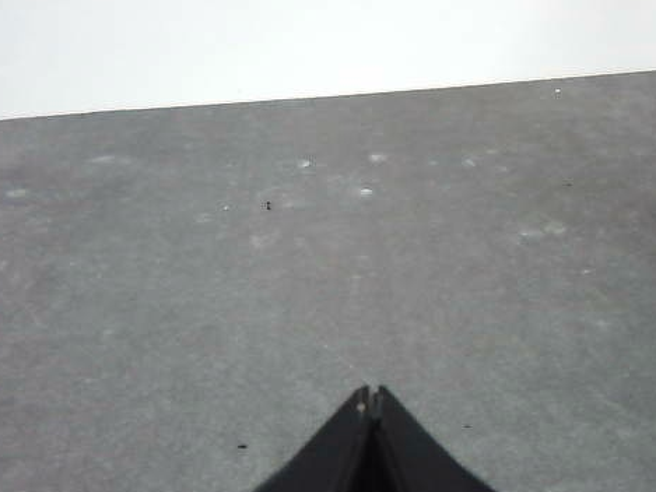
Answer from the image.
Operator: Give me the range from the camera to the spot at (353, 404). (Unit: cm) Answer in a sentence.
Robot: The photo places the spot at (353, 404) at a depth of 11.7 centimetres.
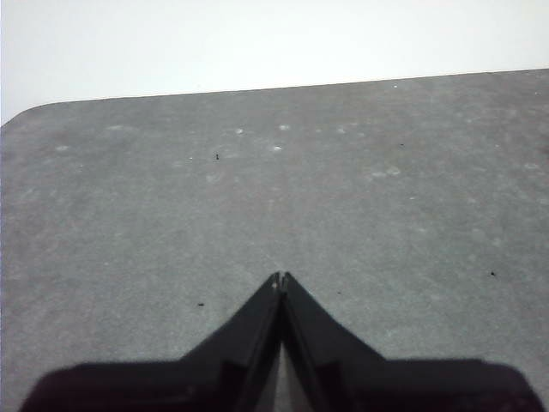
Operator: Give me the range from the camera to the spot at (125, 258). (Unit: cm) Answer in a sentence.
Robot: The photo places the spot at (125, 258) at a depth of 33.1 centimetres.
